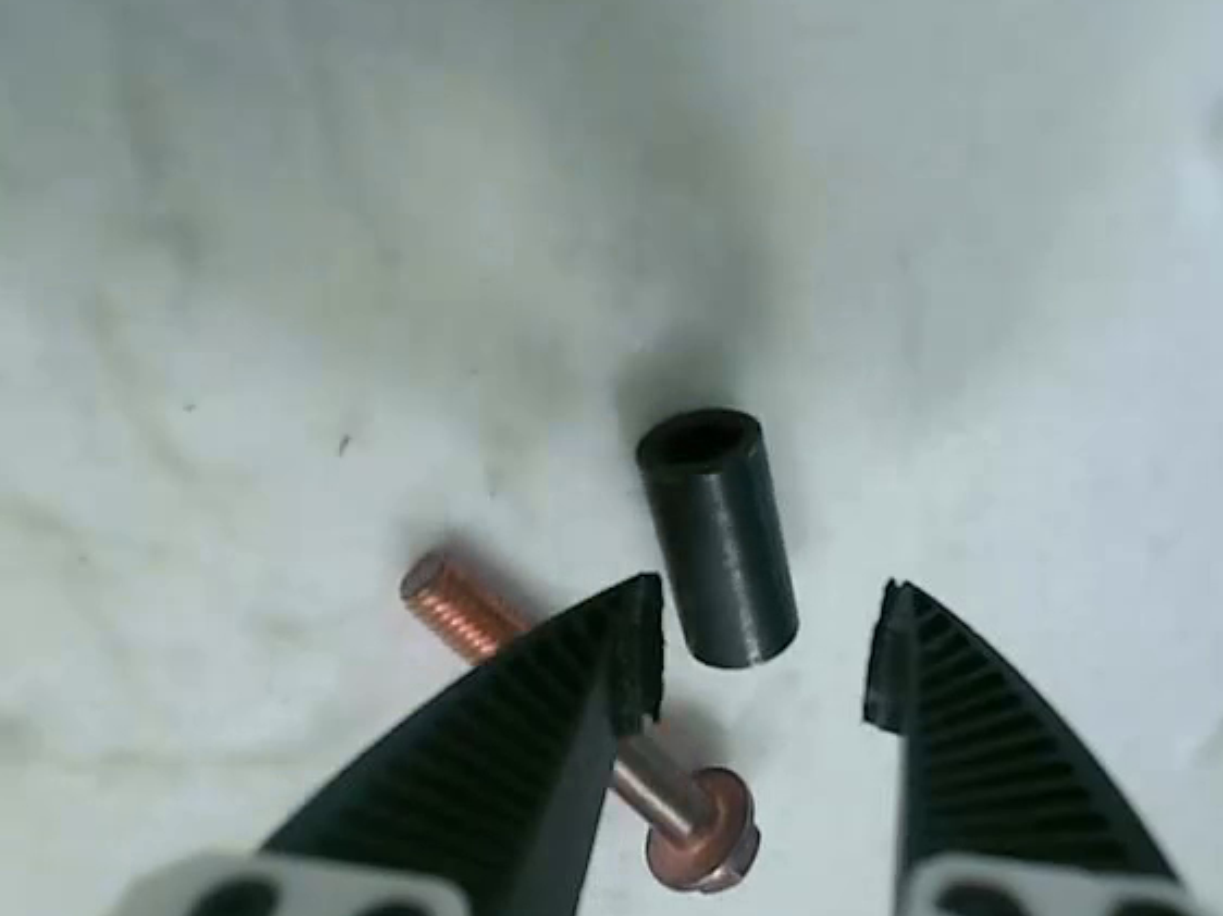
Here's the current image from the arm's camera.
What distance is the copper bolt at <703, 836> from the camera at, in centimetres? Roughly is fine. 19
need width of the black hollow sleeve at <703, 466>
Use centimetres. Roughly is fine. 2
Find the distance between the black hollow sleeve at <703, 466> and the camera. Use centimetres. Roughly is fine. 16
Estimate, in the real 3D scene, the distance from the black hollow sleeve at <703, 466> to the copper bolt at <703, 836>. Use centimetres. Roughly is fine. 8
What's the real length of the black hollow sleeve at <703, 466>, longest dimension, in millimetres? 47
